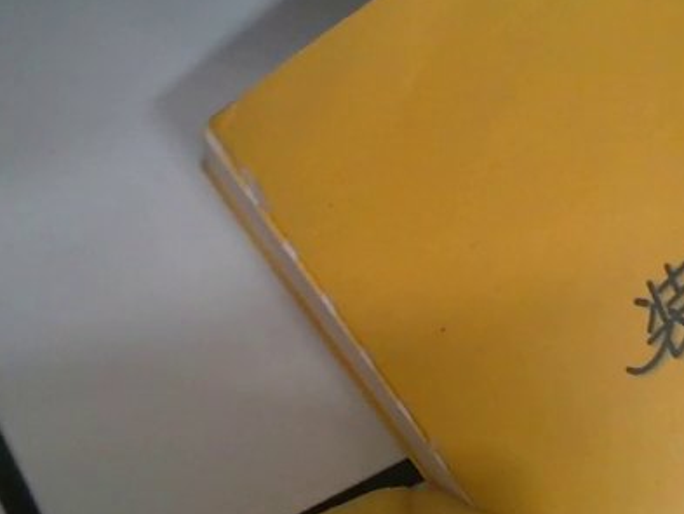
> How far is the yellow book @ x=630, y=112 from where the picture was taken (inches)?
around 3 in
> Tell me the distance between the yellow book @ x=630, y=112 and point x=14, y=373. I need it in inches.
around 3 in
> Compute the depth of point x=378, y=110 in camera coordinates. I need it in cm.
around 8 cm
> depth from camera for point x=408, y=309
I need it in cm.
around 8 cm
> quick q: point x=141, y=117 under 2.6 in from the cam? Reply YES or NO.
NO
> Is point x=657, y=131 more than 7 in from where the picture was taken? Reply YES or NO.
NO
